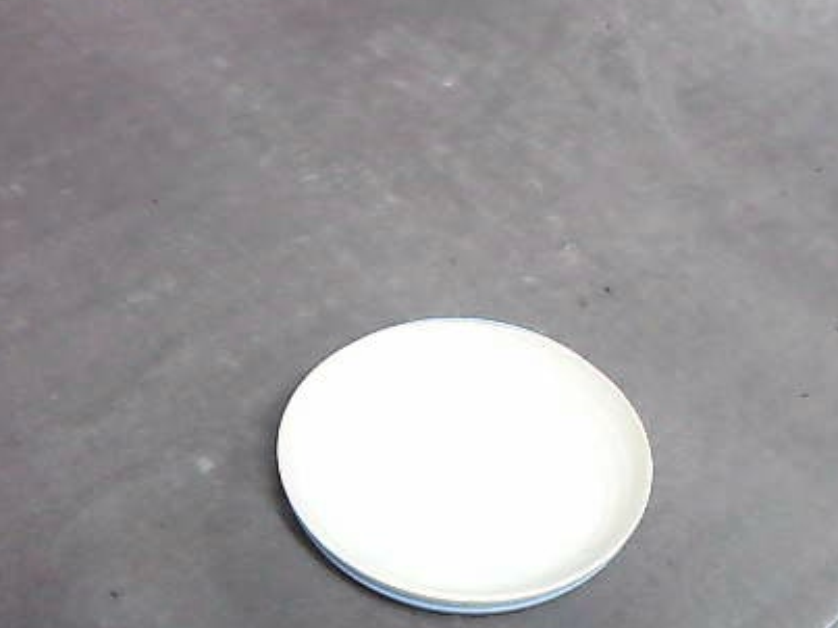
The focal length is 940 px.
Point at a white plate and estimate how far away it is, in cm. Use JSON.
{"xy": [464, 464], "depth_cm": 53.4}
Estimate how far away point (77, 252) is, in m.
0.599
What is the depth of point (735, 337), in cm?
63.7
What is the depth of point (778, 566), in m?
0.529
